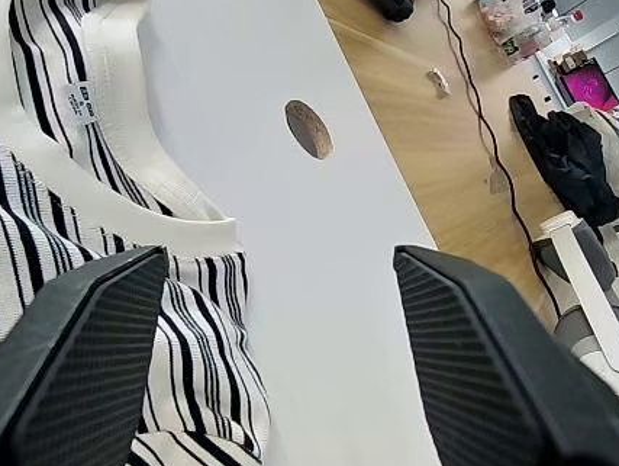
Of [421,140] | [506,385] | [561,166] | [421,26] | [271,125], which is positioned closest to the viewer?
[506,385]

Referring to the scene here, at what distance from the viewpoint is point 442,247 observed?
0.422m

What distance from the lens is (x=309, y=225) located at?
273mm

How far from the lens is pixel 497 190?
658 millimetres

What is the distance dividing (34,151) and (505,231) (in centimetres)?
57.4

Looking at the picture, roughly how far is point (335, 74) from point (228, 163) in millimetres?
196

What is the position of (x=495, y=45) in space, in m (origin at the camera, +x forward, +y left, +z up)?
(1.257, -0.517, 0.523)

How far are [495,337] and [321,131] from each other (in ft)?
0.935

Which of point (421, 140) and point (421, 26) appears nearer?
point (421, 140)

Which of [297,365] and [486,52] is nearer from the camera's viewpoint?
[297,365]

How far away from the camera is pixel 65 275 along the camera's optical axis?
0.076 m

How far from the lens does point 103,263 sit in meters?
0.083

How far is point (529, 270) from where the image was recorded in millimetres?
605

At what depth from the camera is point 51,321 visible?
64mm

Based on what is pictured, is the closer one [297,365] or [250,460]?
[250,460]

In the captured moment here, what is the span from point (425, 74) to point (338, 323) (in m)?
0.484

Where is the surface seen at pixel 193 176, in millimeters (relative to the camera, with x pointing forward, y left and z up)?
(219, 59, 29)

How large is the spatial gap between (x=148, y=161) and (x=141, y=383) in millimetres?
124

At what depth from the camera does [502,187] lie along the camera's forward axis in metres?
0.688

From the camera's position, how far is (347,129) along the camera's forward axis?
1.201 feet

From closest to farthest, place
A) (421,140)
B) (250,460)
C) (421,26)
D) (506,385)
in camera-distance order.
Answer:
(506,385), (250,460), (421,140), (421,26)

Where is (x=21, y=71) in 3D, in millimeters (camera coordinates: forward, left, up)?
(163, 110, 61)

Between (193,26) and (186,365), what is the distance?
0.210m
